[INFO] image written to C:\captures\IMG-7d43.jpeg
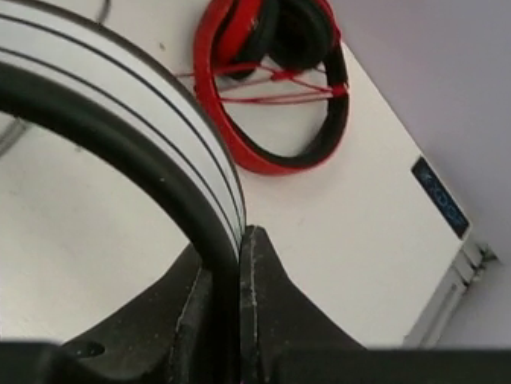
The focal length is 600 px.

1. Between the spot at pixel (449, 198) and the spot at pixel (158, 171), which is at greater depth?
The spot at pixel (449, 198), it's more distant.
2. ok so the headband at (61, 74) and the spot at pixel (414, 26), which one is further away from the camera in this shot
The spot at pixel (414, 26) is farther.
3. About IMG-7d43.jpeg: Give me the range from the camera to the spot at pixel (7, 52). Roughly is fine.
91 millimetres, roughly.
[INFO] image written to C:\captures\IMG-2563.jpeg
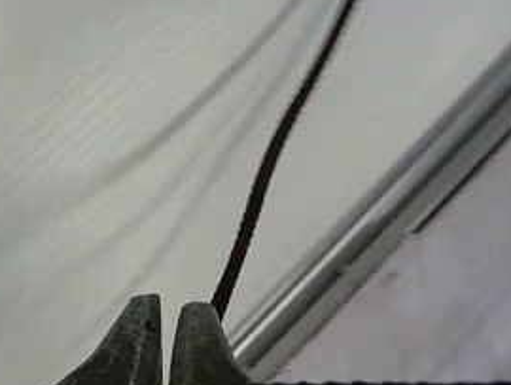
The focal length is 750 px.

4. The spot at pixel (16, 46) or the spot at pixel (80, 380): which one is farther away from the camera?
Farther: the spot at pixel (16, 46)
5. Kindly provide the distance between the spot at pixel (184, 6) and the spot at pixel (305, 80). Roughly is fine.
The distance is about 61 millimetres.
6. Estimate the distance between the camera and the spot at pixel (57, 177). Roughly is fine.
I'd say 214 millimetres.
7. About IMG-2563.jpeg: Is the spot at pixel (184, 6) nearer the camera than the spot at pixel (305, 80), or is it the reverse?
The spot at pixel (184, 6) is nearer.
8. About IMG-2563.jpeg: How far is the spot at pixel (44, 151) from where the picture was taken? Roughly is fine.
208 millimetres, roughly.
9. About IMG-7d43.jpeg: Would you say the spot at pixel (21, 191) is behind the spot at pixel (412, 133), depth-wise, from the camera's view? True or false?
false
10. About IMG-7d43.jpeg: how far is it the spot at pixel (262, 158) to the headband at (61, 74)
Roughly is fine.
Straight line: 451 millimetres.
